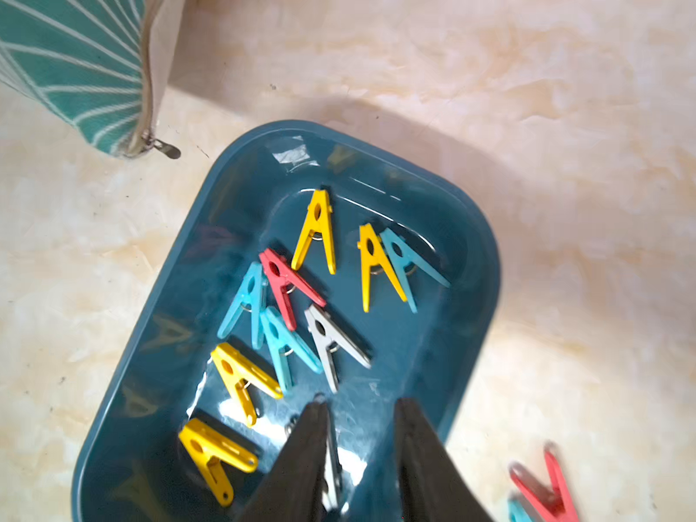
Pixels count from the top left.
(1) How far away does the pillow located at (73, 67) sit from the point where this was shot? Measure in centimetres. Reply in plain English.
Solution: Relative to the camera, the pillow located at (73, 67) sits at a depth of 12.8 cm.
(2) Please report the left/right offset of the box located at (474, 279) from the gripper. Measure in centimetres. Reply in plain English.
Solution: For the fingers to line up with the box located at (474, 279), the hand should shift 6.4 cm to the right.
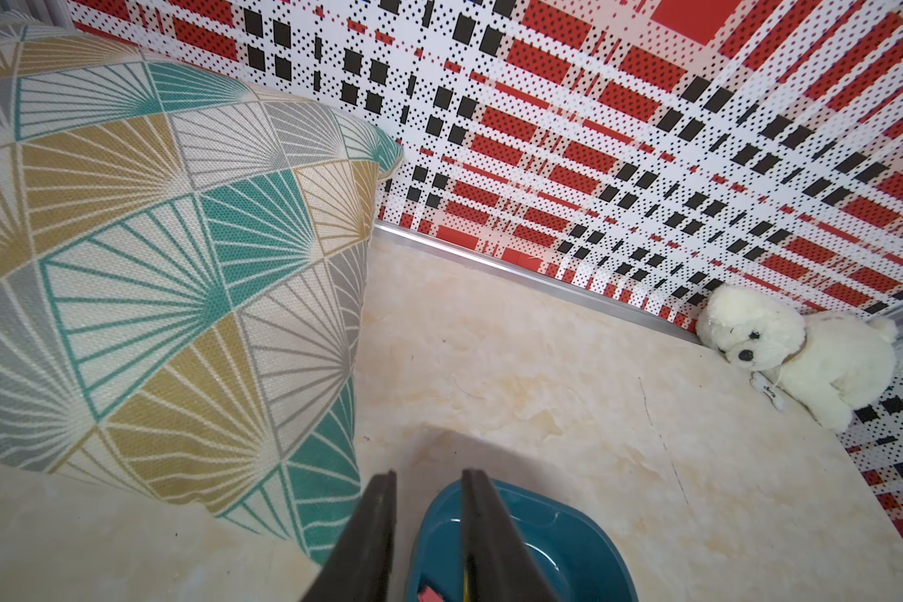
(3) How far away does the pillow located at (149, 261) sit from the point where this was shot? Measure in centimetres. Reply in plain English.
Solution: Relative to the camera, the pillow located at (149, 261) sits at a depth of 17.0 cm.
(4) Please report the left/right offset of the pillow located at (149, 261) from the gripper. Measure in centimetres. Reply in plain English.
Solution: For the fingers to line up with the pillow located at (149, 261), the hand should shift 13.9 cm to the left.
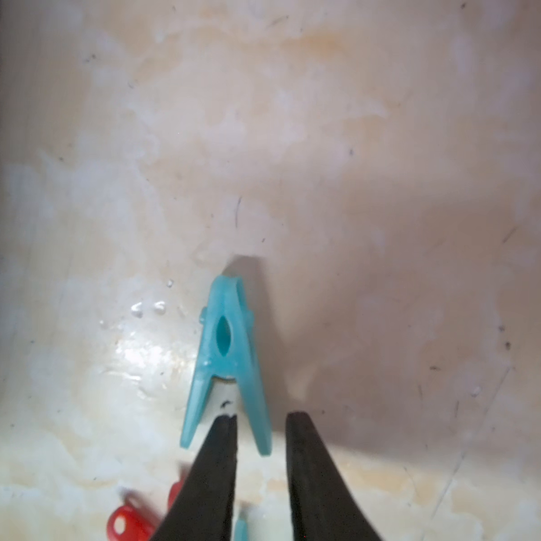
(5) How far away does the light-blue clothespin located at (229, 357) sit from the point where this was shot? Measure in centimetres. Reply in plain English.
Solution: Relative to the camera, the light-blue clothespin located at (229, 357) sits at a depth of 9.5 cm.
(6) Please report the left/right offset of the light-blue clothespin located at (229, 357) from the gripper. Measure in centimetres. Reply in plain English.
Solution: For the fingers to line up with the light-blue clothespin located at (229, 357), the hand should shift 1.3 cm to the left.
